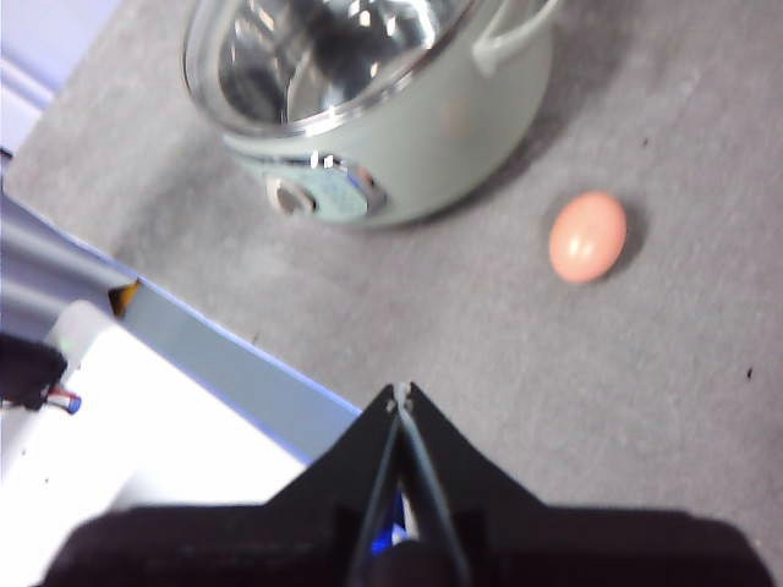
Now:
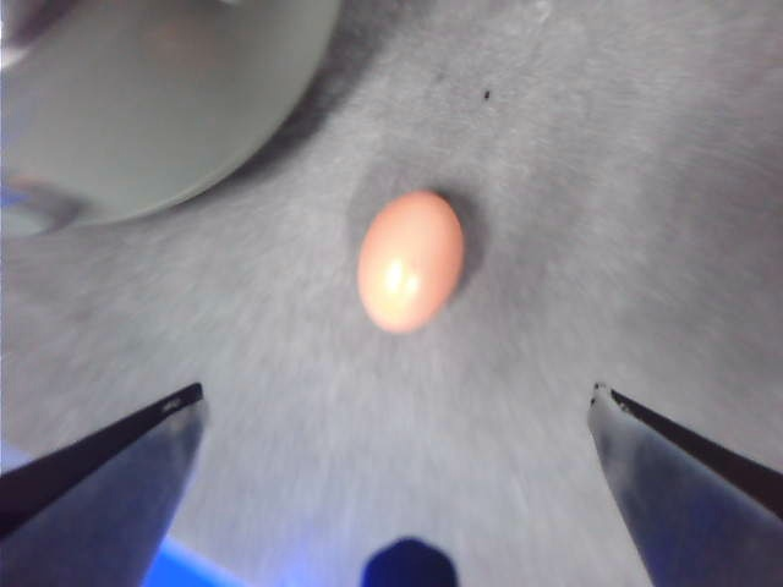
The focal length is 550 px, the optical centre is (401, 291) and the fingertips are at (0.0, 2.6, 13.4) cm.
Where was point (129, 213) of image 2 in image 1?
[407, 212]
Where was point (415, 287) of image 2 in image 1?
[588, 252]
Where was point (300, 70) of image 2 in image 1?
[512, 136]
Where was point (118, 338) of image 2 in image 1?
[382, 302]
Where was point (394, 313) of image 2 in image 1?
[573, 270]
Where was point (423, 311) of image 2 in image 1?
[595, 271]
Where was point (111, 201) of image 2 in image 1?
[402, 199]
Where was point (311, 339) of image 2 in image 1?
[511, 300]
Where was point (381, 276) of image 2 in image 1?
[564, 246]
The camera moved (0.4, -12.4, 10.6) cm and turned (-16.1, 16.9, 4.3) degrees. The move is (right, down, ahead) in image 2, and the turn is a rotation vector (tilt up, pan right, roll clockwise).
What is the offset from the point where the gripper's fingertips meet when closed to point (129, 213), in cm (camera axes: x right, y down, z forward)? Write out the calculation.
In image 1: (407, 212)
Lens distortion: small
With the camera's turn undone = (407, 212) rotated by (16.1, -16.9, -4.3) degrees = (219, 40)
Disparity in y = 40 - 213 = -173 px
Pixels from centre = 40 - 291 = -251 px
Depth = (focal length * move down - pixels from centre * move ahead) / disparity = (550 * (-12.4) - (-251) * 10.6) / (-173) = (-6820 - (-2660.6)) / (-173) = -4159.4 / (-173) = 24.0 cm
Right of the camera = (x - centre x) * depth / focal length = (129 - 401) * 24.0 / 550 = -11.9 cm
Down from the camera = (y - centre y) * depth / focal length = (213 - 291) * 24.0 / 550 = -3.4 cm
From the fingertips = (right, down, depth) - fingertips = (-11.9, -3.4, 24.0) - (0.0, 2.6, 13.4) = (-11.9, -6.0, 10.6) cm
Between the fingers? no
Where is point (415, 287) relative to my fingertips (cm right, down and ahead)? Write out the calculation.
In image 1: (588, 252)
Lens distortion: small
With the camera's turn undone = (588, 252) rotated by (16.1, -16.9, -4.3) degrees = (415, 87)
Disparity in y = 87 - 287 = -200 px
Pixels from centre = 87 - 291 = -204 px
Depth = (focal length * move down - pixels from centre * move ahead) / disparity = (550 * (-12.4) - (-204) * 10.6) / (-200) = (-6820 - (-2162.4)) / (-200) = -4657.6 / (-200) = 23.3 cm
Right of the camera = (x - centre x) * depth / focal length = (415 - 401) * 23.3 / 550 = 0.6 cm
Down from the camera = (y - centre y) * depth / focal length = (287 - 291) * 23.3 / 550 = -0.2 cm
From the fingertips = (right, down, depth) - fingertips = (0.6, -0.2, 23.3) - (0.0, 2.6, 13.4) = (0.6, -2.8, 9.9) cm
Between the fingers? no
